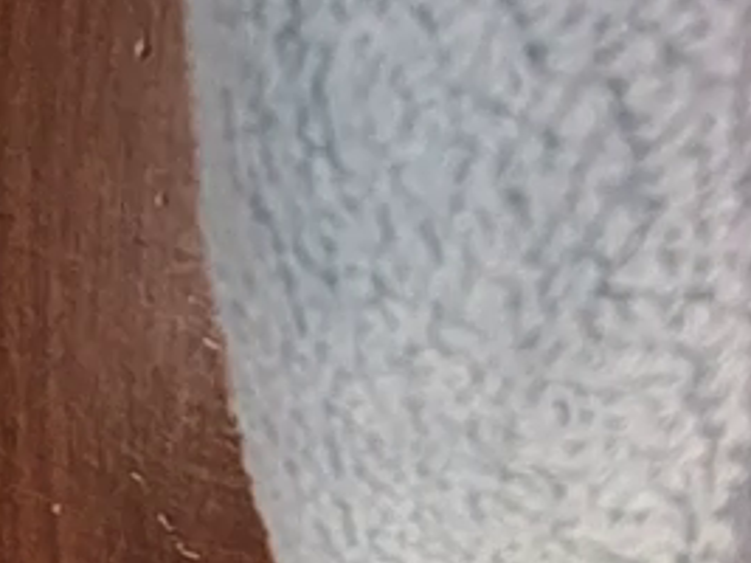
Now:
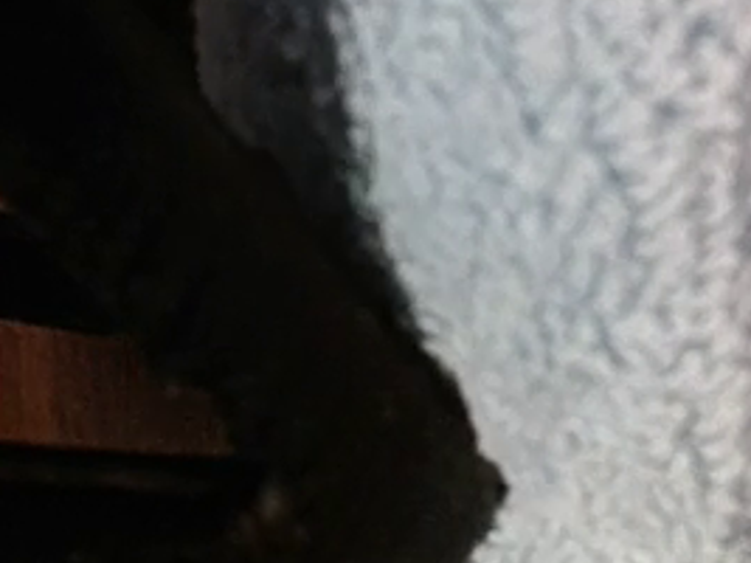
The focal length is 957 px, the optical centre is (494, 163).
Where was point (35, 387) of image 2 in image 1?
out of view
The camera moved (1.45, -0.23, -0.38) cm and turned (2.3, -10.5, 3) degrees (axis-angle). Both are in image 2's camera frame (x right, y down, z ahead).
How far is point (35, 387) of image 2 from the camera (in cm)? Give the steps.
Same point in image 1: out of view, so can't triangulate
Estimated depth ≈ 13.7 cm
